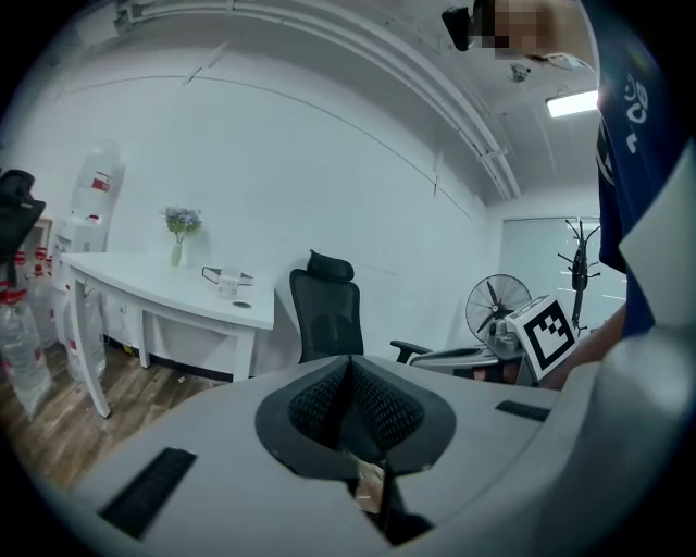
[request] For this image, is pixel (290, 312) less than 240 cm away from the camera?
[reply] Yes.
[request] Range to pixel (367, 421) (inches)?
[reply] Approximately 2.9 in.
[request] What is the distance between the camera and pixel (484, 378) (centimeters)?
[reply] Approximately 13.3 cm.
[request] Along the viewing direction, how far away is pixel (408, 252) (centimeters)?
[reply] Approximately 148.8 cm.
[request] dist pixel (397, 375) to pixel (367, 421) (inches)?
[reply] Approximately 1.4 in.
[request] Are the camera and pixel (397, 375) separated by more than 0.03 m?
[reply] Yes.
